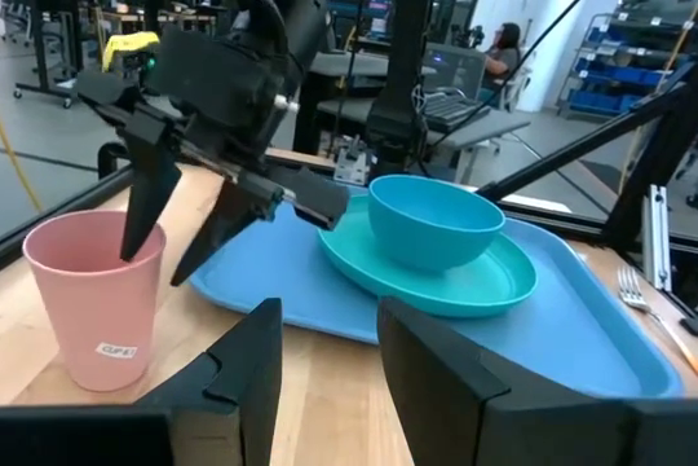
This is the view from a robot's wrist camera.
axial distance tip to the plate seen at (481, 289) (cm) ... 32.4
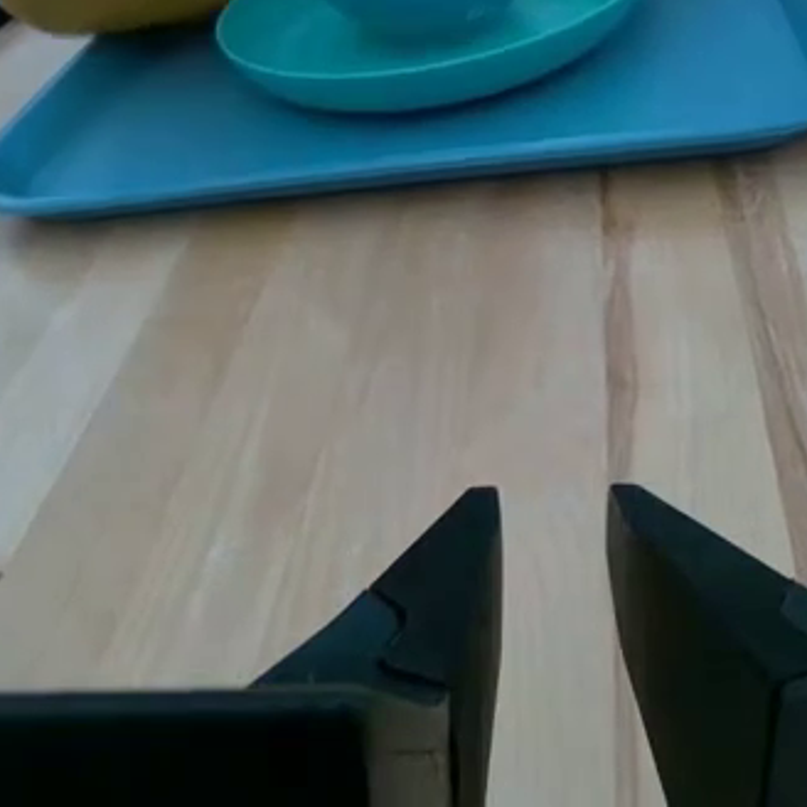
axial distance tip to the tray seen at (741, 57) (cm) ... 33.7
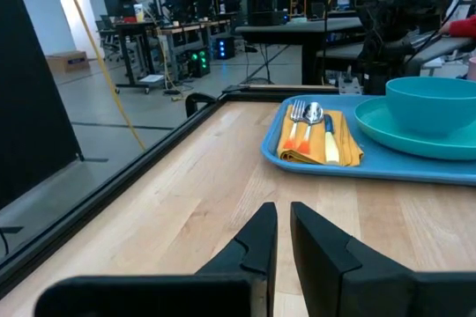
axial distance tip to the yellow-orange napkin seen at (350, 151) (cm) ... 31.6
